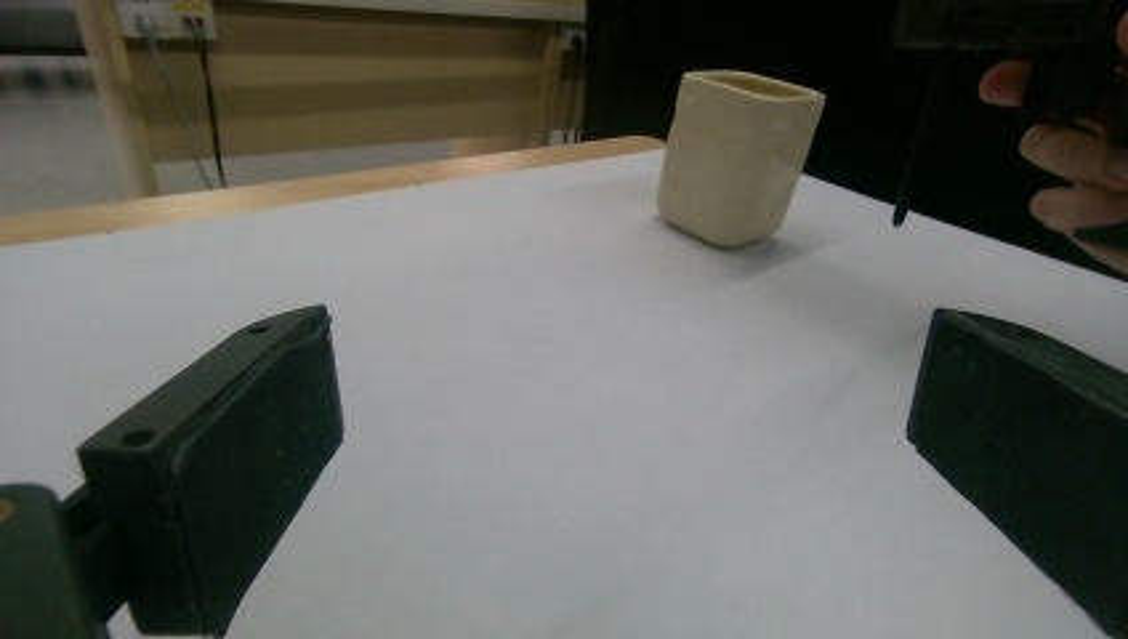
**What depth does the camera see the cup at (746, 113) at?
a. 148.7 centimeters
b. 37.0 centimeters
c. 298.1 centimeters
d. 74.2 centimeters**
b

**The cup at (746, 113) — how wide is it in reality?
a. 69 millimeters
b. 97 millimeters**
b

